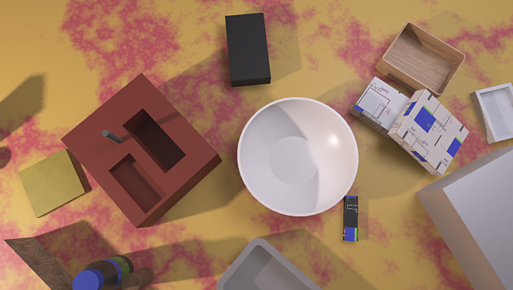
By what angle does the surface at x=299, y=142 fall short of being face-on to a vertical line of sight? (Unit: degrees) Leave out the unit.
0
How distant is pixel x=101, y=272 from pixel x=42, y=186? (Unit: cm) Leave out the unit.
18.3
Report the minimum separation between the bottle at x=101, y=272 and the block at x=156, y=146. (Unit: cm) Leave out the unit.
5.2
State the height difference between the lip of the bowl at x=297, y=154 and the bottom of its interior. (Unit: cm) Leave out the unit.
4.7
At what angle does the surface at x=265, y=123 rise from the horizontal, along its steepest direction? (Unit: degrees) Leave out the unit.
47
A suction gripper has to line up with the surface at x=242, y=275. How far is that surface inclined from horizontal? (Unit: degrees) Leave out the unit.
0
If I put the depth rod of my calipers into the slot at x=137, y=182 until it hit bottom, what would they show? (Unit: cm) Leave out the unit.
1.5
